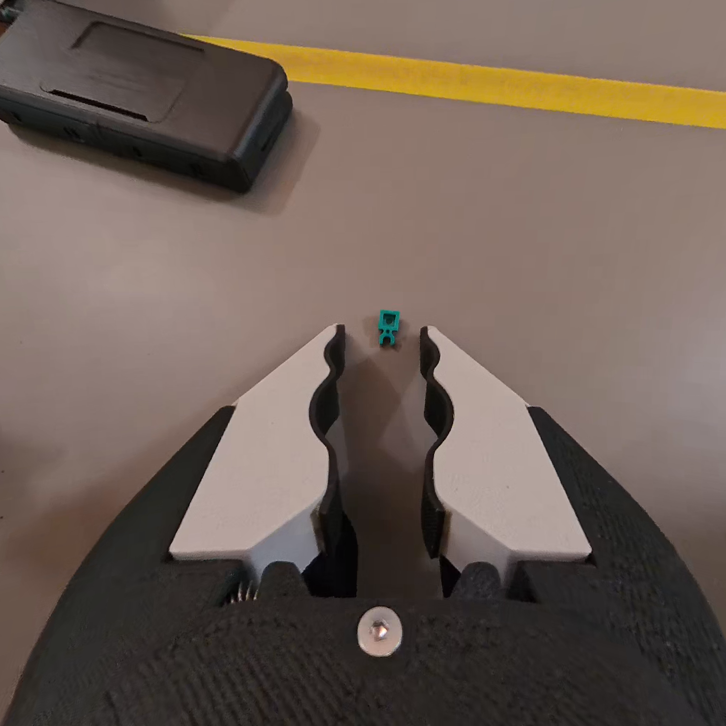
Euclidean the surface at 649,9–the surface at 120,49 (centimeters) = 27.4
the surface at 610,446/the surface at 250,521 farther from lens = surface at 610,446
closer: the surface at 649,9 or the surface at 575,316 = surface at 575,316
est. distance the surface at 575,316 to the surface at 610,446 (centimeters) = 5.3
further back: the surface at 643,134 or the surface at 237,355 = surface at 643,134
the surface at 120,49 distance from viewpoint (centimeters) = 17.8
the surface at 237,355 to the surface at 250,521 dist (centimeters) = 9.7
